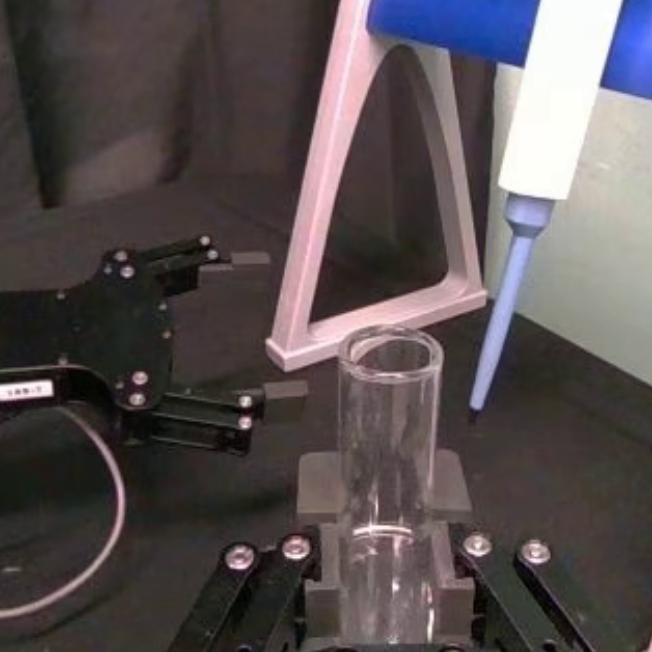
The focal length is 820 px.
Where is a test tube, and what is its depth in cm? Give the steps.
Pixel: (389, 362)
Opposite edges: (343, 484), (430, 484)
Apparent size = 430 - 343 = 87 px
Actual size ≈ 1.5 cm
Depth = focal length · actual size / apparent size = 820 · 1.5 / 87 = 14.1 cm
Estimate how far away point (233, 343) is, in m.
0.54
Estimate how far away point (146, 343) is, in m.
0.33
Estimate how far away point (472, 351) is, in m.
0.54
